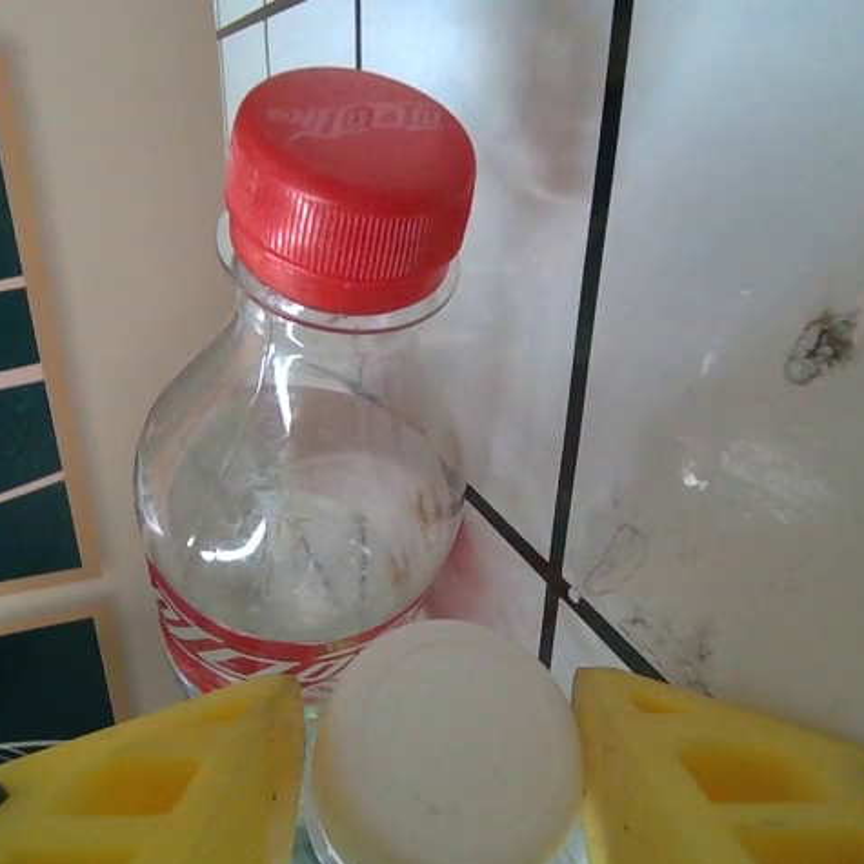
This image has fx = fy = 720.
Q: In this wrist-camera image, is the red-capped bottle near (301, 482) farther from the camera than the round red plastic cap near (350, 164) or closer to it?
A: Farther
Q: Measured perpendicular to the gripper's pointing axis, is the red-capped bottle near (301, 482) at most 0.6 inches away? Answer yes or no.
A: No
Q: Assuming the red-capped bottle near (301, 482) stays put, should the round red plastic cap near (350, 164) be carried down or up in the picture to reach it?
A: Down
